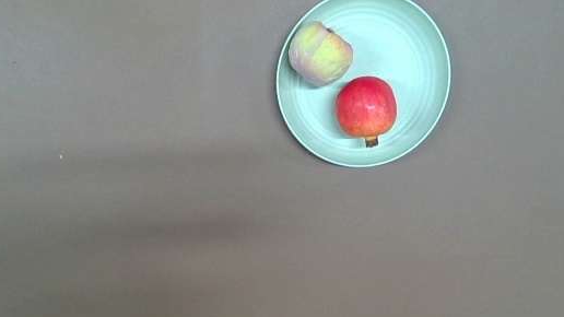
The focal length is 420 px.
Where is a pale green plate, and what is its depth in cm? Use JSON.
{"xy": [397, 43], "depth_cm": 54.8}
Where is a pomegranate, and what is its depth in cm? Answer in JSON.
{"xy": [365, 104], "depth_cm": 50.9}
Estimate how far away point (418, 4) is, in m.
0.541
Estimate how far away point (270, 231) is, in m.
0.622
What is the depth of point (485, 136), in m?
0.578
